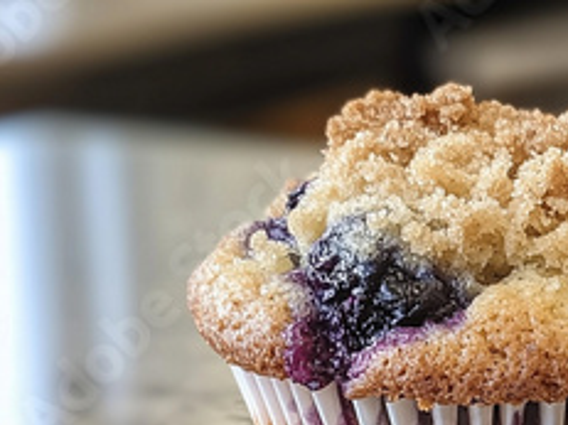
Operator: The baked blueberry located at column 360, row 300 from the blueberry muffin located at column 500, row 350, distance in centimeters?
Robot: About 2.0 cm.
Operator: Pixel column 520, row 271 from pixel column 510, row 340, distance in centimeters?
Robot: About 1.4 cm.
Operator: Pixel column 465, row 347 from pixel column 475, row 271, distance in centimeters?
Robot: About 1.4 cm.
